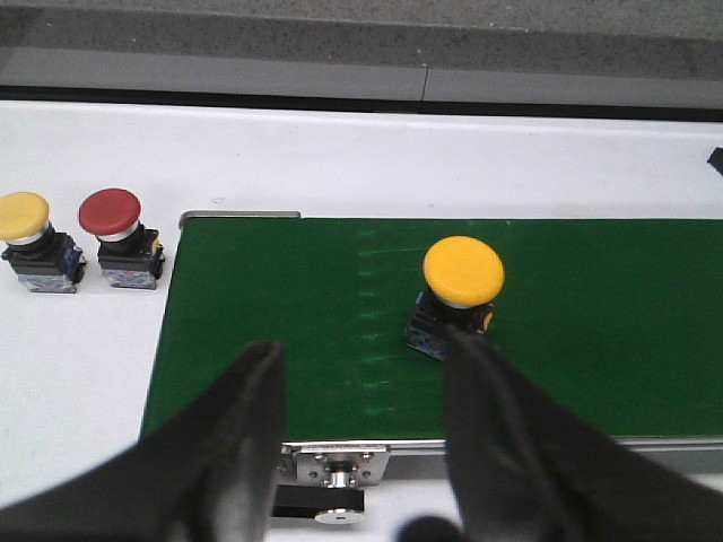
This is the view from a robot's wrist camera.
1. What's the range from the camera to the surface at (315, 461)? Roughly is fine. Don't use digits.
two hundred eighty-nine millimetres
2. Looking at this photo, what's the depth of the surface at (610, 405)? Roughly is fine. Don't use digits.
three hundred one millimetres
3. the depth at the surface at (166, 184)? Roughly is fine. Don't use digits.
four hundred seventy millimetres
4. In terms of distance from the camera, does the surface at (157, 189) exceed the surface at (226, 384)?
yes
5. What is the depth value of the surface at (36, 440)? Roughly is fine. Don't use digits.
three hundred forty millimetres
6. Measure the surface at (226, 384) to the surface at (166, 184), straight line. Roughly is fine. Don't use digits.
four hundred eight millimetres
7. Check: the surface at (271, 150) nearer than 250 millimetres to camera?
no
